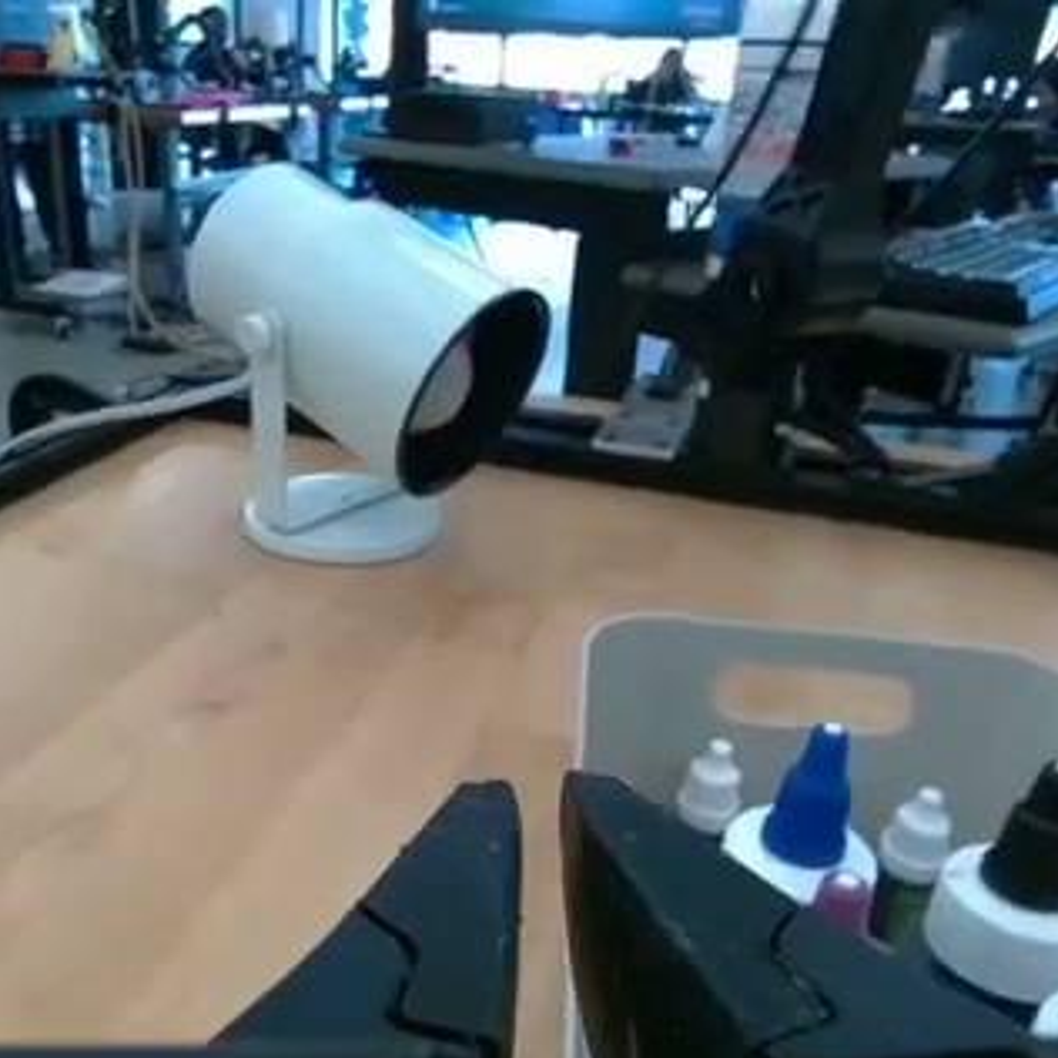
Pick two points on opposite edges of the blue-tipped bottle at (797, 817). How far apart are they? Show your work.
Physical span ≈ 2.4 cm
Edges: (725, 834), (849, 806)
Span in pixels = √((849 - 725)² + (834 - 806)²) = 127 px
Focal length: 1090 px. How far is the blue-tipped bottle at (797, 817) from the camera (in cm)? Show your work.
Distance from the camera = focal length · physical span / span in pixels = 1090 · 2.4 / 127 = 20.6 cm
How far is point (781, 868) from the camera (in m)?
0.200
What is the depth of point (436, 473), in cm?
53.4
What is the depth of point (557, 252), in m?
1.133
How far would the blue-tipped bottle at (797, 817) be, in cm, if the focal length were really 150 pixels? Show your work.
Distance from the camera = focal length · physical span / span in pixels = 150 · 2.4 / 127 = 2.8 cm
